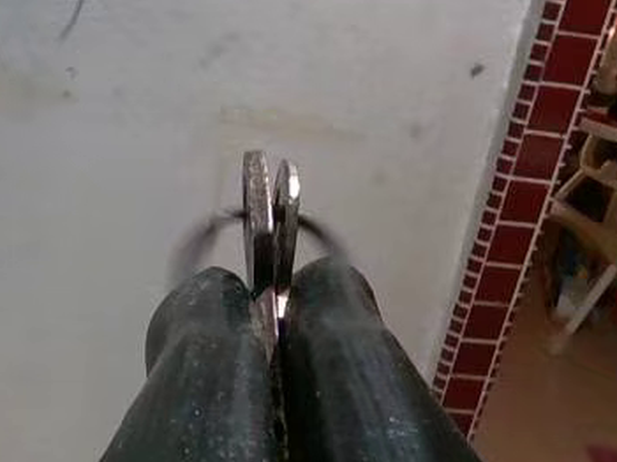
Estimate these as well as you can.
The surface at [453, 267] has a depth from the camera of 0.854 m.
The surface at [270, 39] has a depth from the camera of 0.752 m.
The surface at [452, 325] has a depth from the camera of 0.859 m.
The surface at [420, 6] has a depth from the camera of 0.760 m.
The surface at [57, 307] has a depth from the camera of 0.808 m.
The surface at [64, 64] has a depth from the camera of 0.731 m.
